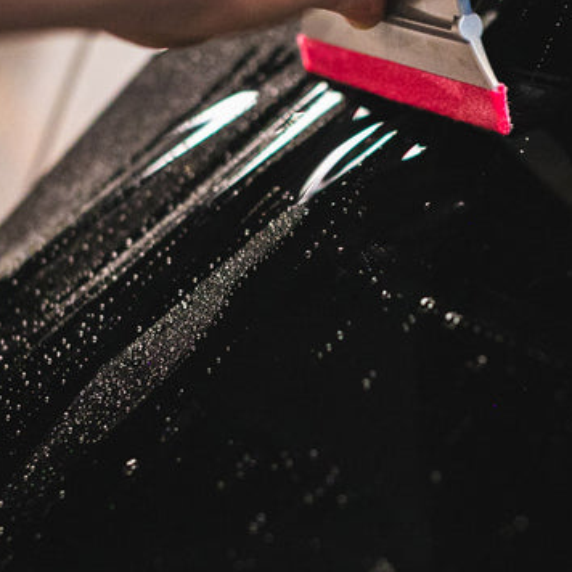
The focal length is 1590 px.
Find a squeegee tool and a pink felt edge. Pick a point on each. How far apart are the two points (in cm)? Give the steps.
Squeegee tool: pixel (418, 37), depth ≈ 66.6 cm
Pink felt edge: pixel (408, 85), depth ≈ 67.9 cm
Difference across the image ≈ 2.0 cm
Depth difference = 67.9 - 66.6 = 1.3 cm
Total distance = sqrt(difference across the image^2 + depth difference^2) = sqrt(2.0^2 + 1.3^2) = 2.4 cm
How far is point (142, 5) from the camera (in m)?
0.497
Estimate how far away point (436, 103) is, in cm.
66.7
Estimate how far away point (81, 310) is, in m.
0.704
